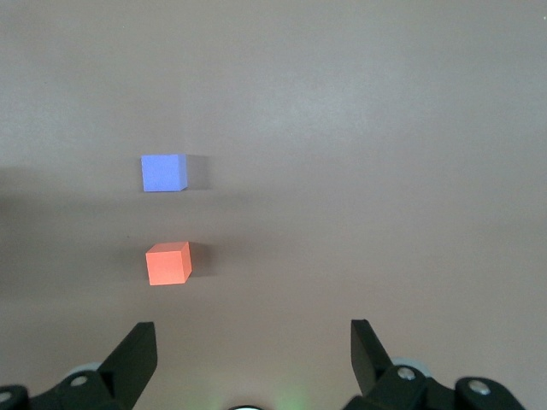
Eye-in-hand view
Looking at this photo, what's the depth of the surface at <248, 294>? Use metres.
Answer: 0.655 metres
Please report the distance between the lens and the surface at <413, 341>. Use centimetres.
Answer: 68.7 centimetres
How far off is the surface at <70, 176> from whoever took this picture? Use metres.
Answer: 0.600 metres
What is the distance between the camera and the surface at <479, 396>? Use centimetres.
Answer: 9.1 centimetres
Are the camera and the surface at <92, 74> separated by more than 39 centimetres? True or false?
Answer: true
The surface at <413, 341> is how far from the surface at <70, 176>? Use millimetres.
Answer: 749 millimetres
